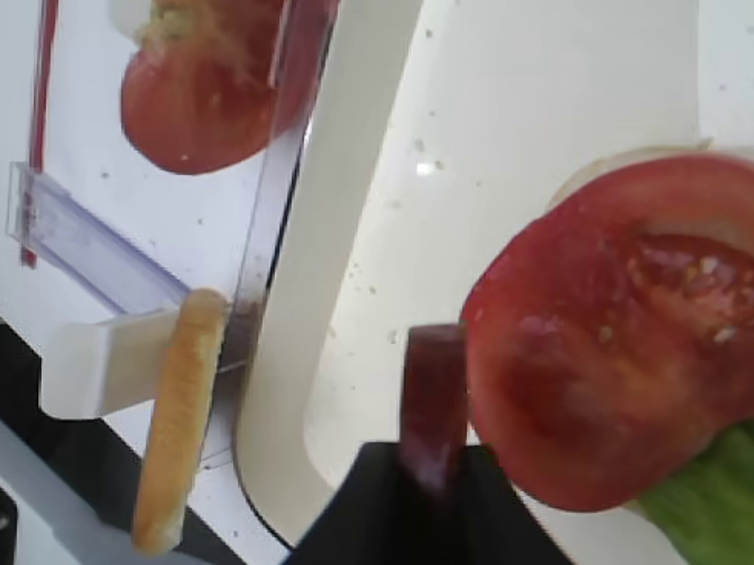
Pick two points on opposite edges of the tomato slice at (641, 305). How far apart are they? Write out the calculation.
Actual span ~ 5.9 cm
Edges: (574, 194), (717, 430)
Span in the image = sqrt((717 - 574)**2 + (430 - 194)**2) = 276 px
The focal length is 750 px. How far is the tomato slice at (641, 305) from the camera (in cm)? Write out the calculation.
Distance = focal length * actual span / span in the image = 750 * 5.9 / 276 = 16.0 cm
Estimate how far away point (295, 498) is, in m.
0.27
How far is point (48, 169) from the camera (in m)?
0.35
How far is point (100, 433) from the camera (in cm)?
40.4
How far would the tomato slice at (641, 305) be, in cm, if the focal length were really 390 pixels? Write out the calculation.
Distance = focal length * actual span / span in the image = 390 * 5.9 / 276 = 8.3 cm
